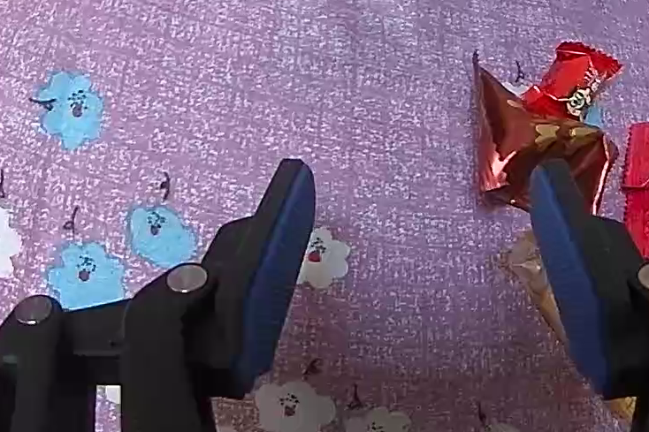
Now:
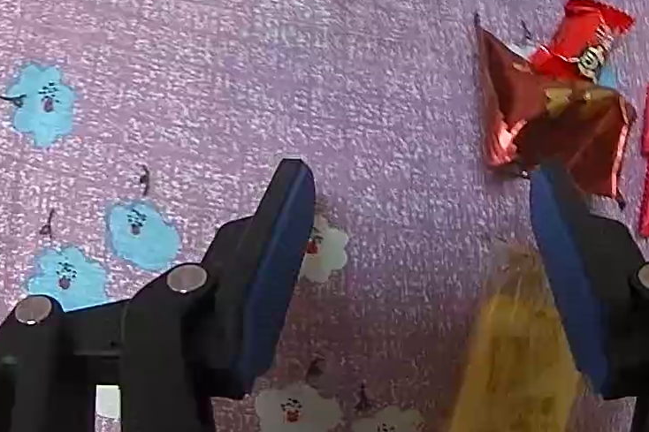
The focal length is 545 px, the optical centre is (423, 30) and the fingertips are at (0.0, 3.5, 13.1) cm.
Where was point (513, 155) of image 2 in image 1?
[503, 181]
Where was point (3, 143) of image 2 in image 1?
[32, 142]
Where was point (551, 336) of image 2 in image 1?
[532, 349]
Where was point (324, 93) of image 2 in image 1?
[334, 117]
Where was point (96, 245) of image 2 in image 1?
[117, 242]
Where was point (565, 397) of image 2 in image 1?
[544, 408]
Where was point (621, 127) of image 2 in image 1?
[603, 163]
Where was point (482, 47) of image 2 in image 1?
[479, 83]
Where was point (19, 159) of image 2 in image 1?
[47, 158]
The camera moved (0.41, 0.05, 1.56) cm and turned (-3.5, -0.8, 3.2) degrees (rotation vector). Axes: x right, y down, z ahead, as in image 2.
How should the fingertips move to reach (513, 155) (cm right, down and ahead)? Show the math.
Match in image 1: (503, 181)
Lens distortion: too large to triangulate
Depth ≈ 13.6 cm
Right of the camera = (x − centre x) × depth / focal length = (513 − 423) × 13.6 / 545 = 2.2 cm
Down from the camera = (y − centre y) × depth / focal length = (155 − 30) × 13.6 / 545 = 3.1 cm
From the fingertips = (right, down, depth) − fingertips = (2.2, 3.1, 13.6) − (0.0, 3.5, 13.1) = (2.2, -0.4, 0.5) cm
Between the fingers? maybe
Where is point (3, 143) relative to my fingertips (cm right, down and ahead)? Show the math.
Match in image 1: (32, 142)
Lens distortion: too large to triangulate
Depth ≈ 11.1 cm
Right of the camera ≈ -11.2 cm
Down from the camera ≈ 3.0 cm
From the fingertips = (right, down, depth) − fingertips = (-11.2, 3.0, 11.1) − (0.0, 3.5, 13.1) = (-11.2, -0.5, -2.0) cm
Between the fingers? no
